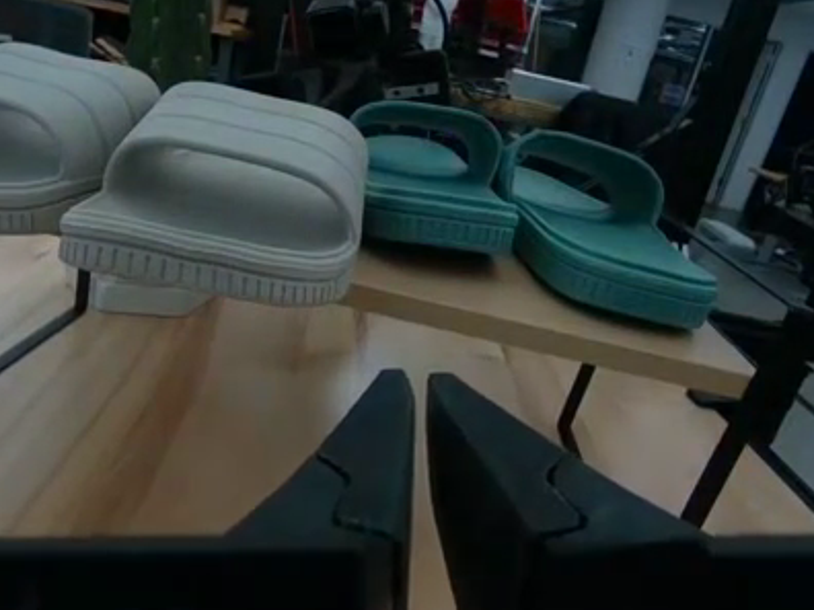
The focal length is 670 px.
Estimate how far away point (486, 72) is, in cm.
297.6
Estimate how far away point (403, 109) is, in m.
0.423
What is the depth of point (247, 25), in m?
4.620
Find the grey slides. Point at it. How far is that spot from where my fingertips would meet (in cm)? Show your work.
Where the fingertips would meet: pixel (419, 409), depth ≈ 11.0 cm
Grey slides: pixel (220, 187), depth ≈ 25.5 cm
Ahead = object depth − fingertip depth = 25.5 − 11.0 = 14.5 cm
Right of the fingertips ≈ -6.3 cm
Down from the fingertips ≈ -6.0 cm
Total distance = √(ahead² + right² + down²) = √(14.5² + (-6.3)² + (-6.0)²) = 16.9 cm
